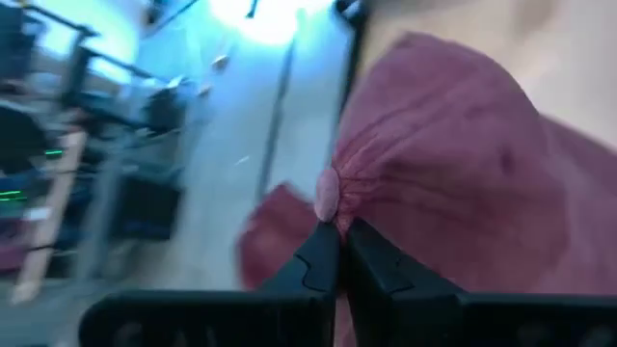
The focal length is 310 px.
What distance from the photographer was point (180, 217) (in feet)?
8.739

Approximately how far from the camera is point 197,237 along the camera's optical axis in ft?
8.013

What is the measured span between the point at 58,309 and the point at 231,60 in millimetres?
2749

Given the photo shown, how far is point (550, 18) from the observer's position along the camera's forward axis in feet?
1.269

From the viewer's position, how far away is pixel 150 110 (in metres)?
2.932

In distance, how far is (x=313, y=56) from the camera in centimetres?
206.2

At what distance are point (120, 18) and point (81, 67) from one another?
65.71 inches

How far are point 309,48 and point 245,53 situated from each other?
786 mm

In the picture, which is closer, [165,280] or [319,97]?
[319,97]

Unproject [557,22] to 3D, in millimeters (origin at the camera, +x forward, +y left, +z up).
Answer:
(381, -304, 190)

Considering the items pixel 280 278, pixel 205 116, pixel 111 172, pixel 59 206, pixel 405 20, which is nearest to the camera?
pixel 280 278

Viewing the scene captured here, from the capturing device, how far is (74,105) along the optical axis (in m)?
2.573

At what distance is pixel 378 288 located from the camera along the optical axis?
0.205 ft

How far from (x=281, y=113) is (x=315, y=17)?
709 mm

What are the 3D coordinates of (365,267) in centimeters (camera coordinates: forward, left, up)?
(7.2, -1.3, -2.1)

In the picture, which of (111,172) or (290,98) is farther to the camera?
(111,172)

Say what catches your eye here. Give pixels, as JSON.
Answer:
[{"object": "top button", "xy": [328, 193]}]

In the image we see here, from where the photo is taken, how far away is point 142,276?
110.86 inches
